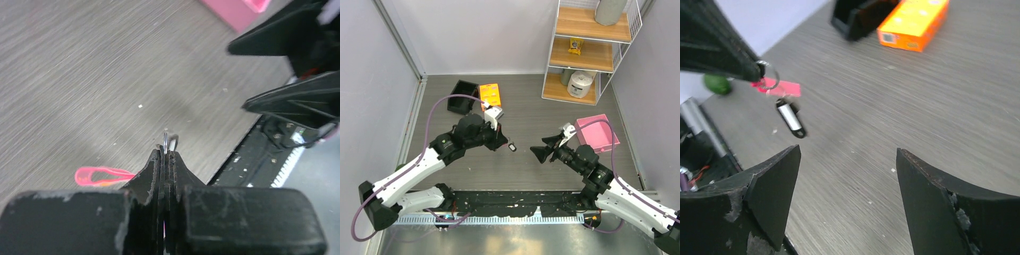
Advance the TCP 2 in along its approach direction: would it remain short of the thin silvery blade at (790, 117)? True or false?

True

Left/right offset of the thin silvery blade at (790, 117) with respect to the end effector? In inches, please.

Seen from the wrist camera, the thin silvery blade at (790, 117) is offset from the fingertips by 2.4 in to the left.

